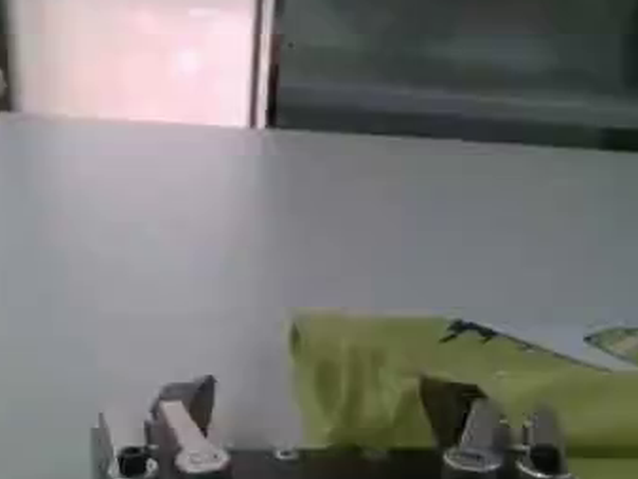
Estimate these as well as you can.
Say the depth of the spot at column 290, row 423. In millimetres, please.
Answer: 245mm
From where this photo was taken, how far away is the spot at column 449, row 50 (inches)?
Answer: 60.7in
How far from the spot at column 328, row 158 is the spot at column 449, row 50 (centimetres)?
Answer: 109.5cm
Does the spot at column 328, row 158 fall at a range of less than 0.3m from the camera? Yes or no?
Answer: no
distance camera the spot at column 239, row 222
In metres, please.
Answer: 0.418m
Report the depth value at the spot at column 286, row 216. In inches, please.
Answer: 17.2in
